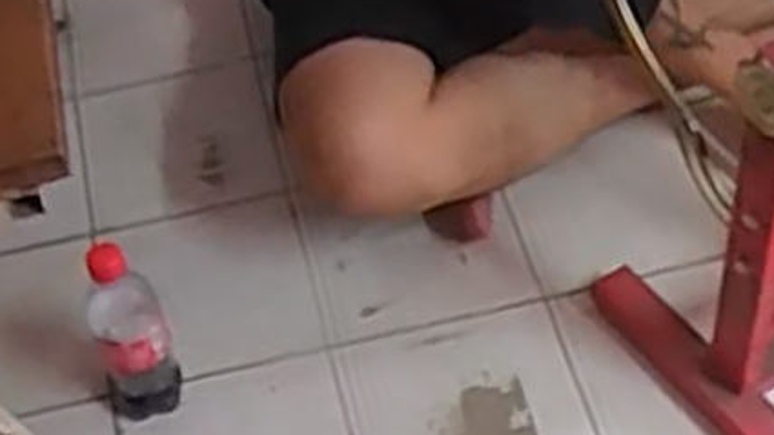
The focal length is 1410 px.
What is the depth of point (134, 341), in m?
1.157
